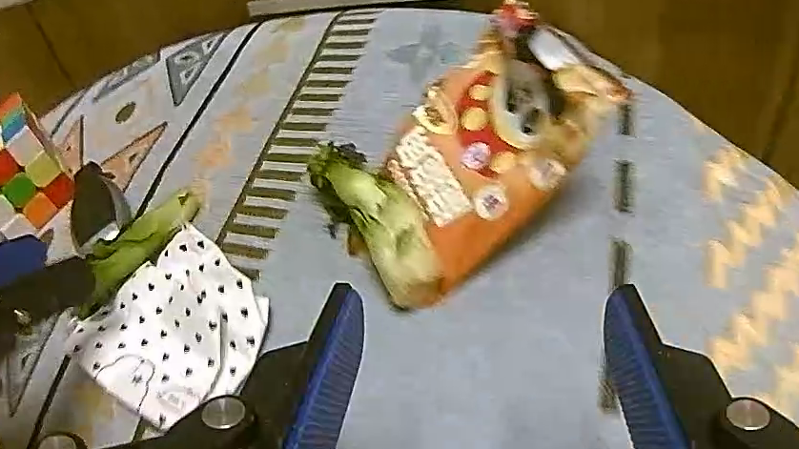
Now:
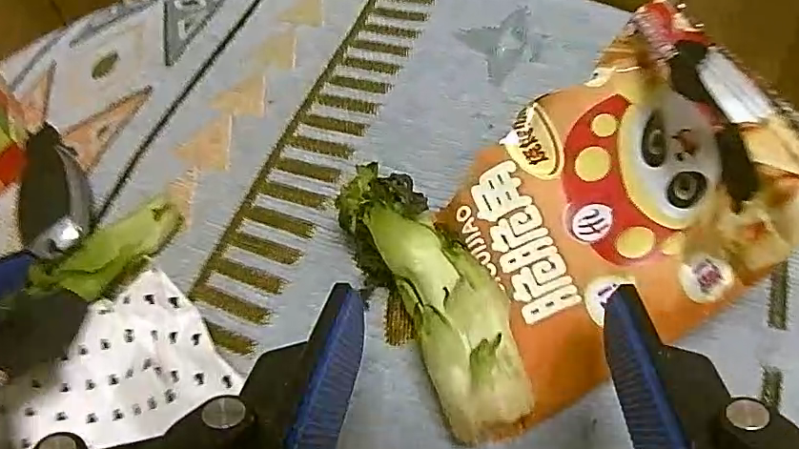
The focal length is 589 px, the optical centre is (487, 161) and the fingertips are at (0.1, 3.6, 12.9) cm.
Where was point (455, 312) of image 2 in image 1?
[385, 217]
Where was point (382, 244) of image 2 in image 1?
[338, 188]
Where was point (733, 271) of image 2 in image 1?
[561, 164]
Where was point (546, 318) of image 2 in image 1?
[451, 222]
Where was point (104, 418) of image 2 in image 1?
[153, 340]
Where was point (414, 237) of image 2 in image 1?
[357, 177]
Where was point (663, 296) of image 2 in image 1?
[519, 190]
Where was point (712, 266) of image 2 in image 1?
[550, 165]
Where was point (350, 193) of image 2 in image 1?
[316, 161]
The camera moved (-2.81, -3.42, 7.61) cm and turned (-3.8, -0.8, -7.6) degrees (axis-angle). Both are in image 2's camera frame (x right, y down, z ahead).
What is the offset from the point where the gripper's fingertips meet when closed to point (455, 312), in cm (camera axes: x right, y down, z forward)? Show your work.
Match in image 1: (385, 217)
Lens distortion: small
Corrected for the turn = (385, 217) rotated by (3.8, 0.8, 7.6) degrees = (390, 164)
Shift in y = 164 - 312 = -148 px
Pixels from centre = 164 - 161 = 3 px
Depth = (focal length * move down - pixels from centre * move ahead) / shift = (589 * (-3.42) - 3 * 7.61) / (-148) = (-2014.38 - 22.83) / (-148) = -2037.21 / (-148) = 13.8 cm
Right of the camera = (x - centre x) * depth / focal length = (455 - 487) * 13.8 / 589 = -0.7 cm
Down from the camera = (y - centre y) * depth / focal length = (312 - 161) * 13.8 / 589 = 3.5 cm
From the fingertips = (right, down, depth) - fingertips = (-0.7, 3.5, 13.8) - (0.1, 3.6, 12.9) = (-0.8, -0.1, 0.9) cm
Would the fingertips close on that exact spot? maybe
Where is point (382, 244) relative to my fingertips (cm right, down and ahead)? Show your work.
Match in image 1: (338, 188)
Lens distortion: small
Corrected for the turn = (338, 188) rotated by (3.8, 0.8, 7.6) degrees = (347, 130)
Shift in y = 130 - 244 = -114 px
Pixels from centre = 130 - 161 = -31 px
Depth = (focal length * move down - pixels from centre * move ahead) / shift = (589 * (-3.42) - (-31) * 7.61) / (-114) = (-2014.38 - (-235.91)) / (-114) = -1778.47 / (-114) = 15.6 cm
Right of the camera = (x - centre x) * depth / focal length = (382 - 487) * 15.6 / 589 = -2.8 cm
Down from the camera = (y - centre y) * depth / focal length = (244 - 161) * 15.6 / 589 = 2.2 cm
From the fingertips = (right, down, depth) - fingertips = (-2.8, 2.2, 15.6) - (0.1, 3.6, 12.9) = (-2.9, -1.4, 2.7) cm
Would the fingertips close on that exact spot? no
